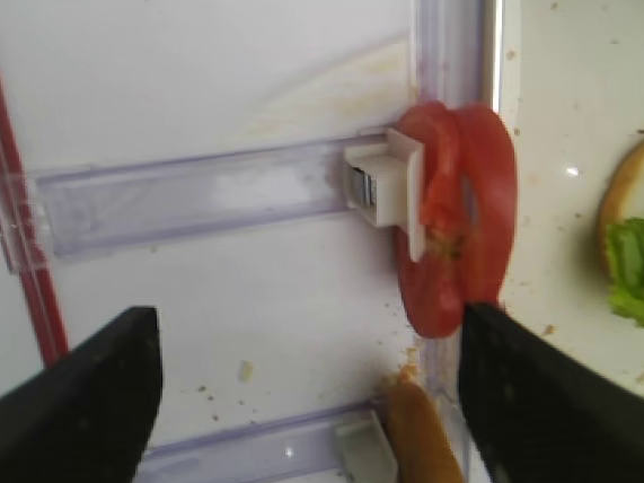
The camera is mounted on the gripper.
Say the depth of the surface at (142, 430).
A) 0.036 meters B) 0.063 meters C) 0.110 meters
C
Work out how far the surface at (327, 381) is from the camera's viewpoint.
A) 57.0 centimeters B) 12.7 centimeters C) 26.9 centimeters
C
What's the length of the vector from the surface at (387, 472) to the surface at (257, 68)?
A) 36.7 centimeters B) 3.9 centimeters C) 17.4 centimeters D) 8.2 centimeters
C
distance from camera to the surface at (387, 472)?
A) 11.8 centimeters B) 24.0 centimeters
B
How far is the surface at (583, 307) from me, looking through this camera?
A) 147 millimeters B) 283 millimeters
B
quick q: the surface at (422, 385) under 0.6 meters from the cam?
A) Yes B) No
A
